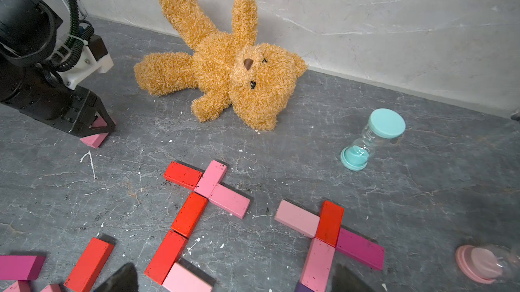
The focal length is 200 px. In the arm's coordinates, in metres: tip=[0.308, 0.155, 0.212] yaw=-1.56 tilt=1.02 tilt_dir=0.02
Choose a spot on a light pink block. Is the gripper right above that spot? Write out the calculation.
Light pink block: pixel (184, 284)
Going straight down, the gripper lands at: (239, 285)
Error right in the picture: about -0.072 m
Error up in the picture: about 0.001 m
Picture right, in the arm's axes = (cos(yaw), sin(yaw)) = (cos(-1.56), sin(-1.56)) = (0.011, -1.000)
Picture up, in the arm's axes = (-sin(yaw), cos(yaw)) = (1.000, 0.011)
Move = error right * picture right + error up * picture up = -0.072 * (0.011, -1.000) + 0.001 * (1.000, 0.011) = (0.000, 0.072) m
Target = tip + move = (0.308, 0.155) + (0.000, 0.072) = (0.308, 0.227) m
Length of the move = sqrt(0.000^2 + 0.072^2) = 0.072 m
Lined up (within 0.02 m)? 0.072 >= 0.02, so no
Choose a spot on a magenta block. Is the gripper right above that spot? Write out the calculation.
Magenta block: pixel (8, 267)
Going straight down, the gripper lands at: (239, 285)
Error right in the picture: about -0.318 m
Error up in the picture: about 0.016 m
Picture right, in the arm's axes = (cos(yaw), sin(yaw)) = (cos(-1.56), sin(-1.56)) = (0.011, -1.000)
Picture up, in the arm's axes = (-sin(yaw), cos(yaw)) = (1.000, 0.011)
Move = error right * picture right + error up * picture up = -0.318 * (0.011, -1.000) + 0.016 * (1.000, 0.011) = (0.013, 0.318) m
Target = tip + move = (0.308, 0.155) + (0.013, 0.318) = (0.321, 0.473) m
Length of the move = sqrt(0.013^2 + 0.318^2) = 0.318 m
Lined up (within 0.02 m)? 0.318 >= 0.02, so no
